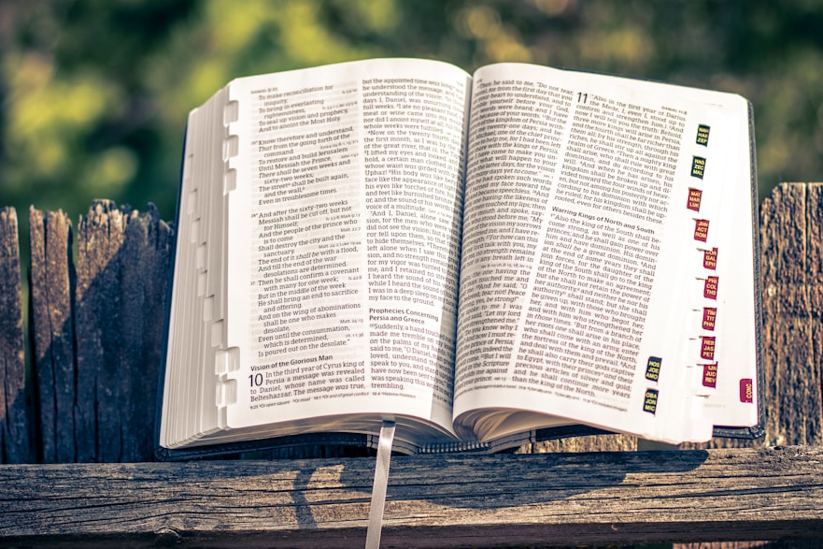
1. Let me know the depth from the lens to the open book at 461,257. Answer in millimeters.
about 666 millimeters
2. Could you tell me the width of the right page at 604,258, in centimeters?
about 14.5 centimeters
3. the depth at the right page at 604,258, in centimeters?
about 64.5 centimeters
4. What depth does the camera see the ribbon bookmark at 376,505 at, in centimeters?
about 63.3 centimeters
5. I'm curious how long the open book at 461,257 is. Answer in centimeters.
about 29.0 centimeters
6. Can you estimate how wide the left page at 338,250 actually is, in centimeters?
about 12.3 centimeters
